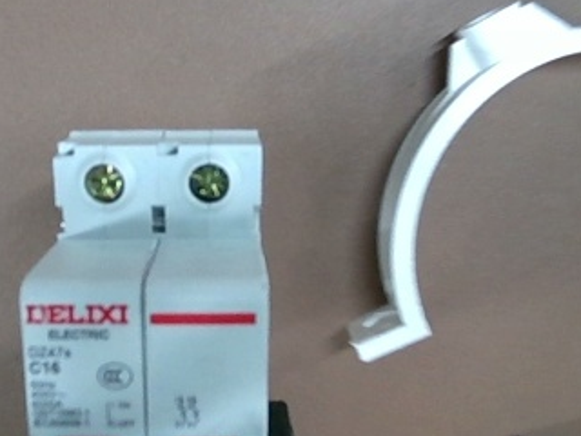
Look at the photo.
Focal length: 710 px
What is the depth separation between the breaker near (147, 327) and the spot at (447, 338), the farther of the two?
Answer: 127 mm
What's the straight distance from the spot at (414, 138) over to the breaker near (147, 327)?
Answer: 123 mm
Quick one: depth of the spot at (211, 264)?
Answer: 111 mm
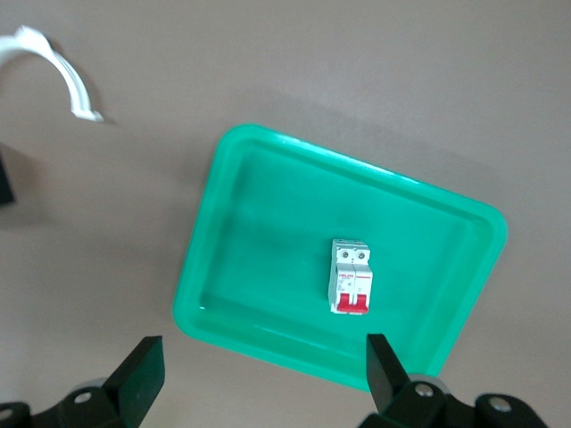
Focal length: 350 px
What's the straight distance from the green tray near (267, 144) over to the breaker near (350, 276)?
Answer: 166 mm
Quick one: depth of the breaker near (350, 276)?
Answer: 356 mm
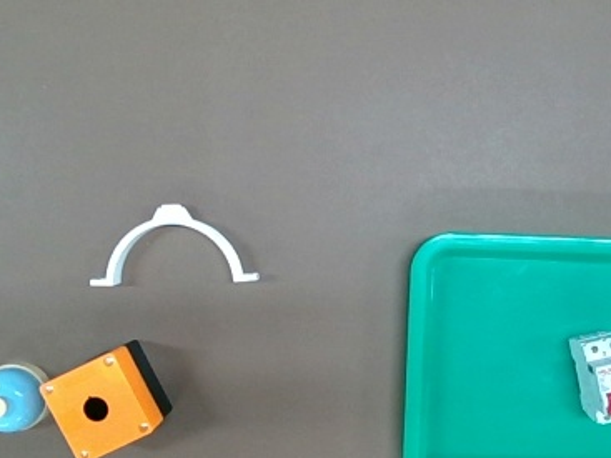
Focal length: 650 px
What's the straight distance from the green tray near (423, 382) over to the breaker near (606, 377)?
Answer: 165 mm
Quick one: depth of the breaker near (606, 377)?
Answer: 523 mm
